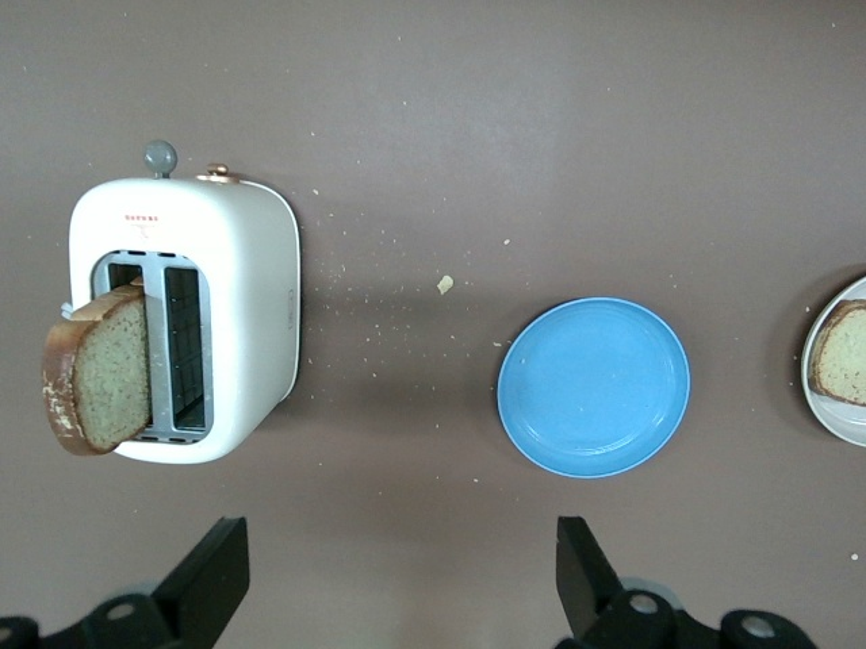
> to point at the bread slice located at x=95, y=361 how must the gripper move in left right and up down
Measure in cm.
21.5 cm to the left / 2.6 cm up
> alignment move for the toaster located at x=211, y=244 (cm)?
15.1 cm to the left / 10.5 cm up
> Straight-line distance, gripper fingertips to the blue plate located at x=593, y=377 (cm)?
about 42.8 cm
> how far forward must the claw go to be level with the bread slice located at x=95, y=361
Measure in cm.
about 18.1 cm
> How far ahead, along the approach direction, is the toaster from the gripper fingers (cm)?
about 21.7 cm
